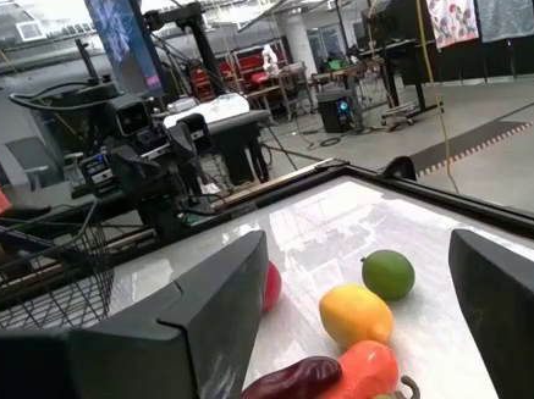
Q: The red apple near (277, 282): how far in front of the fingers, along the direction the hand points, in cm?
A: 27.4 cm.
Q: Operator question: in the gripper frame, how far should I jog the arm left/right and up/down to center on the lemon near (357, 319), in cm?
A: Right by 1.7 cm / down by 16.2 cm.
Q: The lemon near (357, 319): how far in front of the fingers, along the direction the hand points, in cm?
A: 17.0 cm.
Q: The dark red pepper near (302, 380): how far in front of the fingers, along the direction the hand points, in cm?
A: 10.2 cm.
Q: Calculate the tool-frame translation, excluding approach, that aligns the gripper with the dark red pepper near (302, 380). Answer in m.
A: Left by 0.024 m / down by 0.156 m.
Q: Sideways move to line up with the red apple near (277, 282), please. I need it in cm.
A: Left by 6.1 cm.
